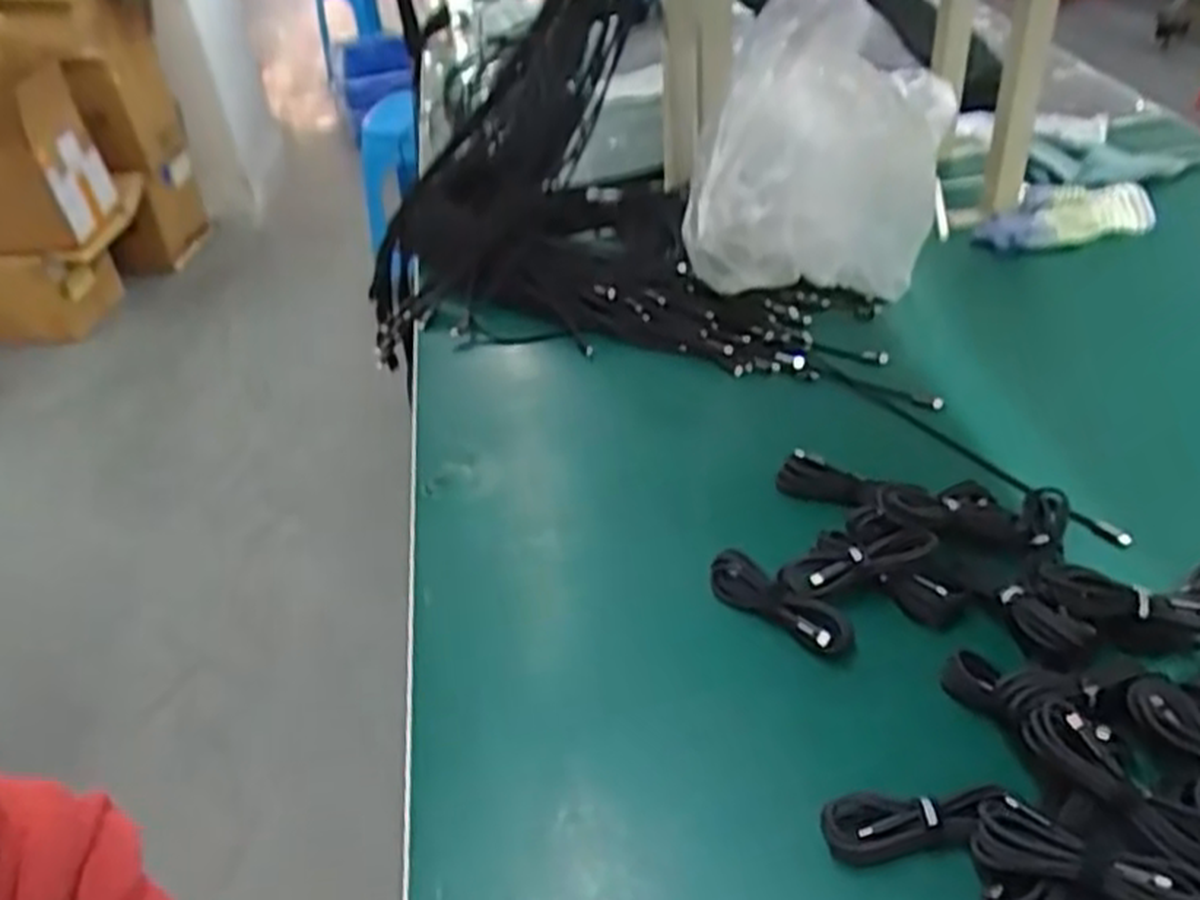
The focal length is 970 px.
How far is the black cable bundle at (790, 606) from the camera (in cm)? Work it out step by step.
Endpoints: (710, 564), (851, 649)
Physical size ≈ 11.3 cm
Size in the image = √((851 - 710)² + (649 - 564)²) = 165 px
Depth = focal length × physical size / size in the image = 970 × 11.3 / 165 = 66.4 cm
